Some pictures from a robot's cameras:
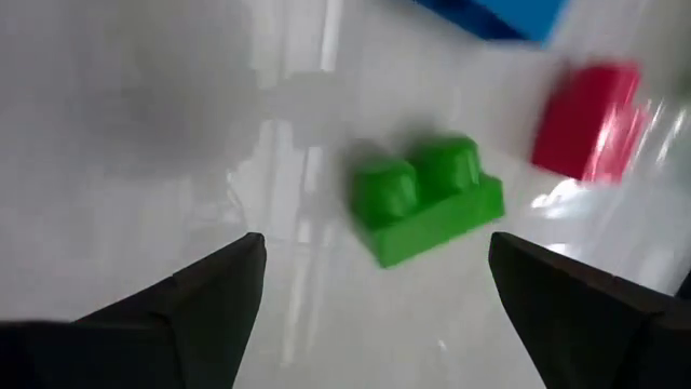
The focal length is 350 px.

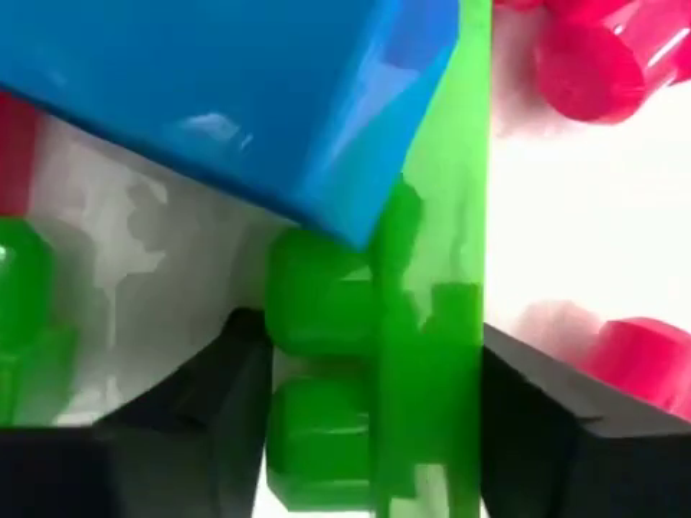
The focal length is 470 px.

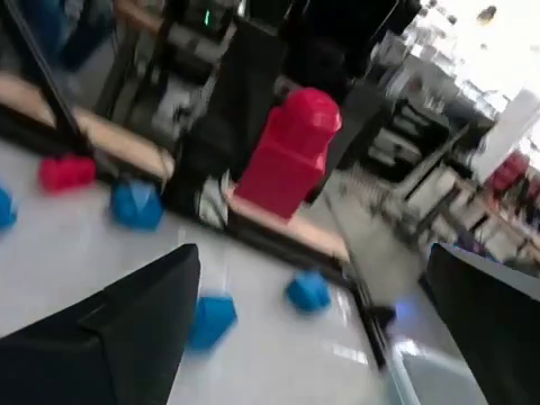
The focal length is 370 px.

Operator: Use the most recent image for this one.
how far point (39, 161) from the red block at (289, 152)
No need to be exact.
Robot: 20 inches.
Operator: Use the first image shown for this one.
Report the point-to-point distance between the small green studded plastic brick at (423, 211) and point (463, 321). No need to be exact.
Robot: 5 inches.
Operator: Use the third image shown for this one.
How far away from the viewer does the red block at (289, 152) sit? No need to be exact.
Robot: 6 inches.
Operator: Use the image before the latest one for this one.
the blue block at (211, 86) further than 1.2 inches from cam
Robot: Yep.
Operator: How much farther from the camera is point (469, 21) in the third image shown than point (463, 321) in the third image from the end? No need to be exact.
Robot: 152 inches.
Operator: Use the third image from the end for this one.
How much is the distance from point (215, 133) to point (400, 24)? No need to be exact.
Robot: 3 inches.
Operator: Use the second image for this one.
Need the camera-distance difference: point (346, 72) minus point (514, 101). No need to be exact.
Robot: -2 inches.
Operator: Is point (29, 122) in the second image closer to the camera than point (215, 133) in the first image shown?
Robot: Yep.
